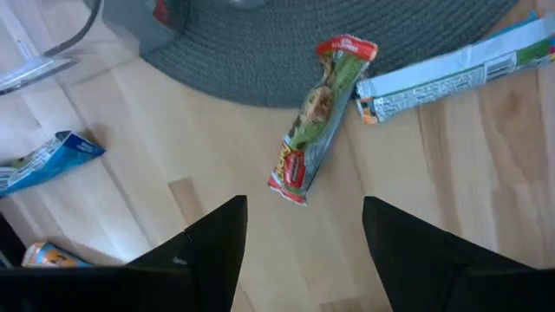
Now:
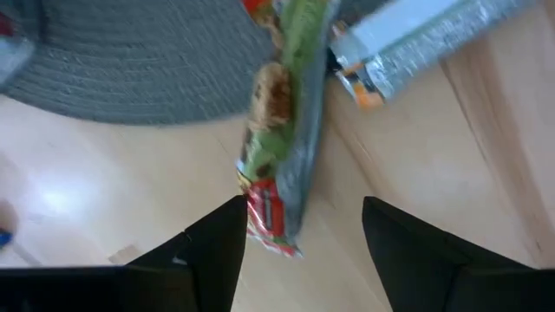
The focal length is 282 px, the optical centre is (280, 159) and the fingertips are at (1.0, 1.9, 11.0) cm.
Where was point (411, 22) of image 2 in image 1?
[404, 84]
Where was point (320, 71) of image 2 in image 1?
[347, 97]
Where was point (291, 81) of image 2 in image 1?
[333, 99]
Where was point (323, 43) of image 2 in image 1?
[353, 83]
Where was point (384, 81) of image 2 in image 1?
[381, 111]
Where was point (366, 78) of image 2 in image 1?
[372, 107]
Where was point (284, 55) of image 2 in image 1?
[333, 85]
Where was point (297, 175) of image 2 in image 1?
[316, 154]
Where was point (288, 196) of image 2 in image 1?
[309, 165]
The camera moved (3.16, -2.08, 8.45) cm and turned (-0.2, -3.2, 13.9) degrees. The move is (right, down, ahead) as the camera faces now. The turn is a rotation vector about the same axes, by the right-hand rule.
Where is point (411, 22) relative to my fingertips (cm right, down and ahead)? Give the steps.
Same point in image 1: (404, 84)
Lens distortion: small
Without the rotation = (404, 84) rotated by (0.2, 3.2, -13.9) degrees = (401, 51)
Disparity in y = 51 - 22 = 29 px
Pixels from centre = 51 - 159 = -108 px
Depth = (focal length * move down - pixels from centre * move ahead) / disparity = (282 * (-2.08) - (-108) * 8.45) / 29 = (-586.56 - (-912.6)) / 29 = 326.04 / 29 = 11.2 cm
Right of the camera = (x - centre x) * depth / focal length = (411 - 280) * 11.2 / 282 = 5.2 cm
Down from the camera = (y - centre y) * depth / focal length = (22 - 159) * 11.2 / 282 = -5.4 cm
Offset = (right, down, depth) - fingertips = (5.2, -5.4, 11.2) - (1.0, 1.9, 11.0) = (4.2, -7.3, 0.2) cm
Is that point where the fingertips would close? no
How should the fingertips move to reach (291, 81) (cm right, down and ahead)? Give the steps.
Same point in image 1: (333, 99)
Lens distortion: small
Without the rotation = (333, 99) rotated by (0.2, 3.2, -13.9) degrees = (333, 84)
Disparity in x = 333 - 291 = 42 px
Pixels from centre = 333 - 280 = 53 px
Depth = (focal length * move right - pixels from centre * move ahead) / disparity = (282 * 3.16 - 53 * 8.45) / 42 = (891.12 - 447.85) / 42 = 443.27 / 42 = 10.6 cm
Right of the camera = (x - centre x) * depth / focal length = (291 - 280) * 10.6 / 282 = 0.4 cm
Down from the camera = (y - centre y) * depth / focal length = (81 - 159) * 10.6 / 282 = -2.9 cm
Offset = (right, down, depth) - fingertips = (0.4, -2.9, 10.6) - (1.0, 1.9, 11.0) = (-0.6, -4.8, -0.4) cm
Is that point where the fingertips would close? no
